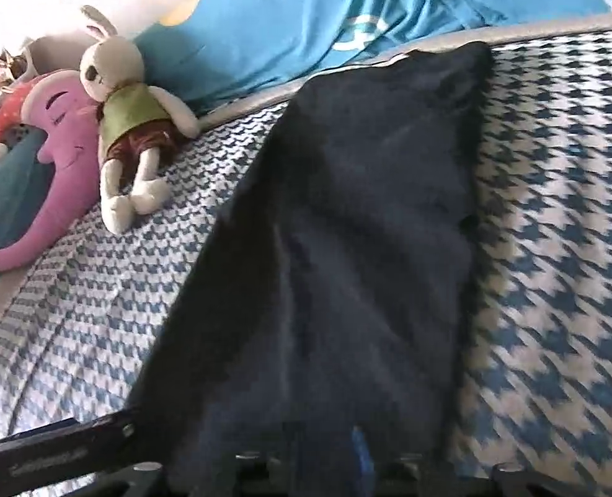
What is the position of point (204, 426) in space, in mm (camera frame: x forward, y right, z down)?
(241, -58, 98)

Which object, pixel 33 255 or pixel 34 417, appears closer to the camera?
pixel 34 417

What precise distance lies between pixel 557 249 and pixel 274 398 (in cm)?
16.4

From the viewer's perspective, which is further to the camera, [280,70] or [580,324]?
[280,70]

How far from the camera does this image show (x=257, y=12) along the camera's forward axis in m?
0.52

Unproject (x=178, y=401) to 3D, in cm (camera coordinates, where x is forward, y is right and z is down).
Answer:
(25.6, -7.6, 8.8)

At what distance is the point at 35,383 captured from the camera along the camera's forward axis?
405 millimetres

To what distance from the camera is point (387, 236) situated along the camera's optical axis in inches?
10.35

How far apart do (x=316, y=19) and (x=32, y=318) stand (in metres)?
0.48

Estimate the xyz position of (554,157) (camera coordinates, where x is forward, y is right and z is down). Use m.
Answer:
(0.247, 0.147, -0.060)

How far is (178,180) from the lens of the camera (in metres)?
0.54

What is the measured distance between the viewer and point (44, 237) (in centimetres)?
64.9

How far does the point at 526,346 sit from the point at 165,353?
20.8 cm

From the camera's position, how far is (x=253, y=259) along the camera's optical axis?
0.996 feet

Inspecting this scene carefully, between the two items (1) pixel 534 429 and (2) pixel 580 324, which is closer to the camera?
(1) pixel 534 429

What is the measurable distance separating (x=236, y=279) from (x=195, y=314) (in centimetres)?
3.5

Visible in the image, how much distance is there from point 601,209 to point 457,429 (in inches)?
5.54

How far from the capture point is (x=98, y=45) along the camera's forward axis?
600 mm

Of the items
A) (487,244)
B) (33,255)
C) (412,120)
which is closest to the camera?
(487,244)

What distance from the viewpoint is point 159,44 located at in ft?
2.05

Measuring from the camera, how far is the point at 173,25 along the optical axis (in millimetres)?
602

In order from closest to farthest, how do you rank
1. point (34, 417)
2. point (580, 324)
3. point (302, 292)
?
point (580, 324)
point (302, 292)
point (34, 417)

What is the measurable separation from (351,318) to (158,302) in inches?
8.15
